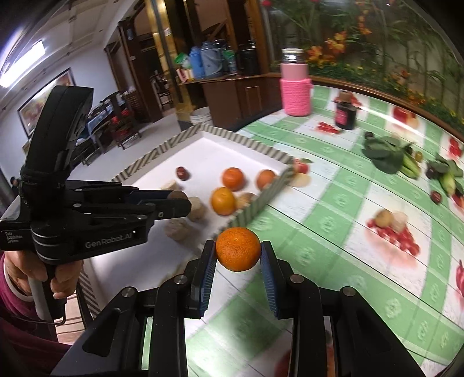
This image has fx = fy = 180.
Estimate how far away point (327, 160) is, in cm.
27.8
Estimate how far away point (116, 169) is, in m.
2.100
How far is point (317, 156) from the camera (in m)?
0.289
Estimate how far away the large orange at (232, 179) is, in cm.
25.4
